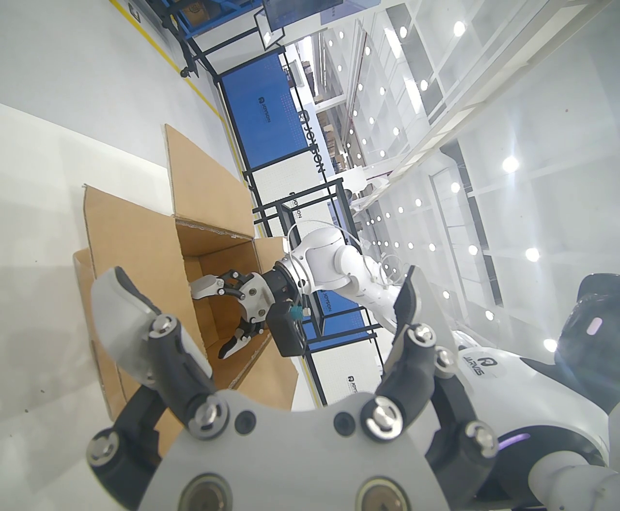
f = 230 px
**If you measured straight from the box near (141, 241) to the point at (263, 150) with a ruler, what would you get?**
345 centimeters

**If you measured straight from the point at (405, 63) to the point at (324, 353) with a ruler, what would you get?**
534 centimeters

**If you measured straight from the point at (427, 144) to the point at (351, 256) with a ruler, what would you get?**
516 centimeters

**If you measured straight from the point at (488, 176) to the point at (67, 134) with a ruler, what would you get?**
535 centimeters

**Work out how far the box near (141, 241) is from the camera's viewpoint.**
20 centimeters

**Is the point at (324, 353) more remote from the camera than the point at (427, 144)?**
No

**Estimate how far from the lens the point at (263, 150) is.**
327 centimeters

